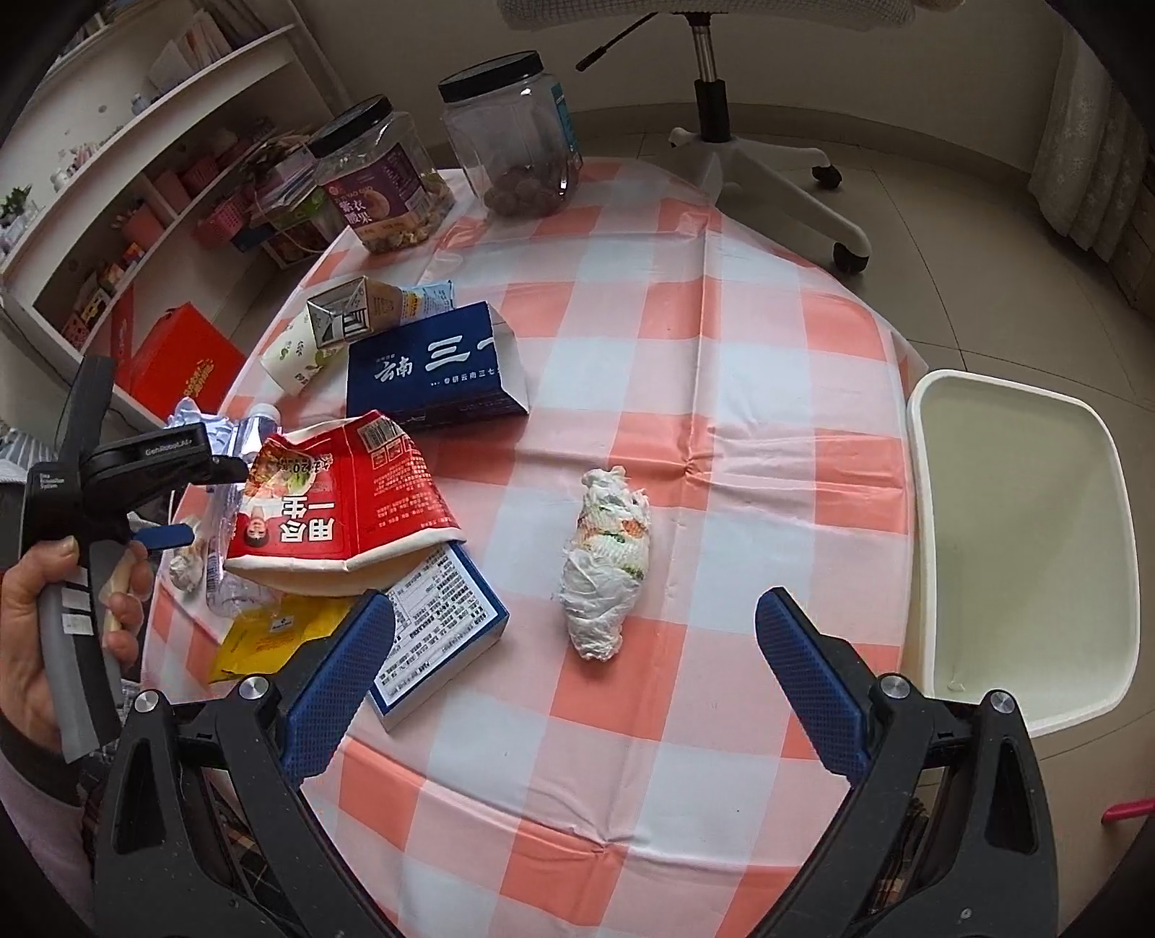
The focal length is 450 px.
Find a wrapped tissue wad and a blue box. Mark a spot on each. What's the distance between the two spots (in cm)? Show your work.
Wrapped tissue wad: at (607, 556), depth ≈ 18.7 cm
Blue box: at (434, 372), depth ≈ 23.9 cm
Difference in the image plane ≈ 13.2 cm
Depth difference = 23.9 - 18.7 = 5.2 cm
Straight-line distance = √(difference in the image plane² + depth difference²) = √(13.2² + 5.2²) = 14.2 cm
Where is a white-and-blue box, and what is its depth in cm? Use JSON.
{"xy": [434, 628], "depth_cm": 20.3}
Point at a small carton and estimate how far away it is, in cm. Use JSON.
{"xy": [347, 314], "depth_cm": 22.4}
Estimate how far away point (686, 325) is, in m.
0.267
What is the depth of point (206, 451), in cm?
18.3
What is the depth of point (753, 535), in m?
0.203
